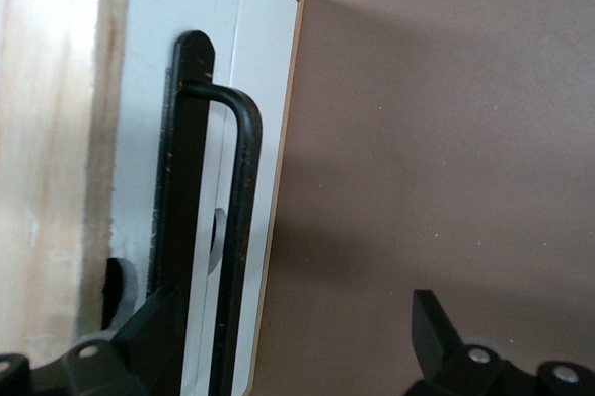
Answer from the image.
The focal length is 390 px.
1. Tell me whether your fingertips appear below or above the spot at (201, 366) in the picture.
above
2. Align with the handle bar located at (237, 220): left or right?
left
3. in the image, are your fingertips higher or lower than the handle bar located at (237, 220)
lower
